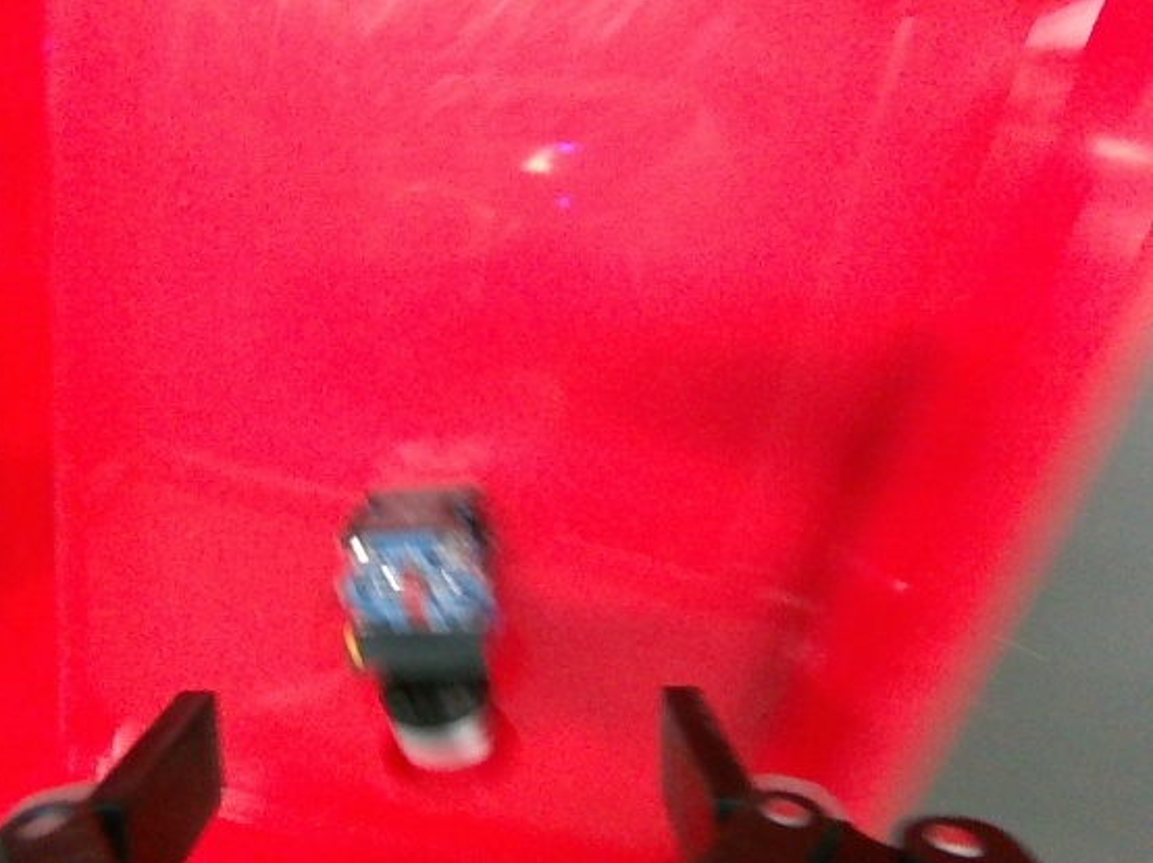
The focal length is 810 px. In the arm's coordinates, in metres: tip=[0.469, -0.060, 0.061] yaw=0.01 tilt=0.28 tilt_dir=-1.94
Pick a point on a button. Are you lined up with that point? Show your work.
Button: pixel (417, 602)
Going straight down, the gripper lands at: (468, 637)
Error right in the picture ≈ -0.012 m
Error up in the picture ≈ 0.010 m
Picture right, in the arm's axes = (cos(yaw), sin(yaw)) = (cos(0.01), sin(0.01)) = (1.000, 0.010)
Picture up, in the arm's axes = (-sin(yaw), cos(yaw)) = (-0.010, 1.000)
Move = error right · picture right + error up · picture up = -0.012 · (1.000, 0.010) + 0.010 · (-0.010, 1.000) = (-0.012, 0.010) m
Goal = tip + move = (0.469, -0.060) + (-0.012, 0.010) = (0.457, -0.050) m
Length of the move = √((-0.012)² + 0.010²) = 0.016 m
Lined up (within 0.02 m)? 0.016 < 0.02, so yes
